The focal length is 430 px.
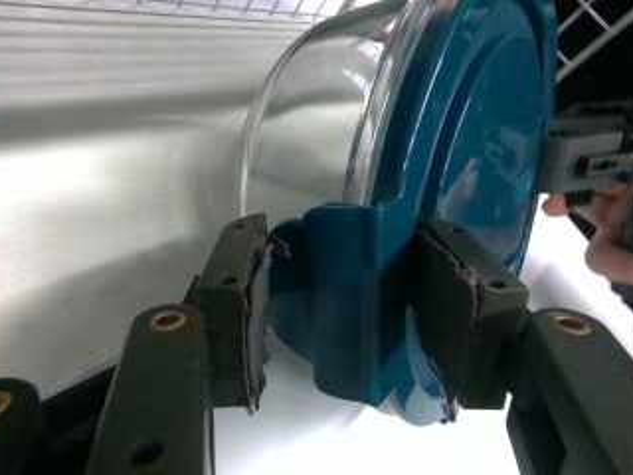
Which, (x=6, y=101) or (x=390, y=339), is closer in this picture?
(x=390, y=339)

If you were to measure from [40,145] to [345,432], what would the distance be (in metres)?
0.161

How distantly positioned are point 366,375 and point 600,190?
233 mm

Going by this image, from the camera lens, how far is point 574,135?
18.9cm

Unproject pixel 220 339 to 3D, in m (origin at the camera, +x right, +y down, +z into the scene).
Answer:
(-0.017, 0.018, 0.076)

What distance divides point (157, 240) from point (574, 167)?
0.176 meters

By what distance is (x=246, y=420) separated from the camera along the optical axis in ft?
0.514

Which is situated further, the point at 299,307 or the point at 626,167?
the point at 626,167

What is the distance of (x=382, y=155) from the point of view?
96 mm

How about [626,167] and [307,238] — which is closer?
[307,238]

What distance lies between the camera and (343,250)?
9.5 centimetres

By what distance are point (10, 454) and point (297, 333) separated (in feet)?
0.257

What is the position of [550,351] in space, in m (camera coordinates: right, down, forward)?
(0.033, 0.016, 0.061)

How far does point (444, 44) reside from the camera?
0.095 metres

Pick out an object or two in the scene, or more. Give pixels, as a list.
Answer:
- blue lid (465, 149)

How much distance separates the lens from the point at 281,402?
0.168 meters

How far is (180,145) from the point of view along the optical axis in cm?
18.7

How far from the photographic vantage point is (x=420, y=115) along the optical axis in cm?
9.2
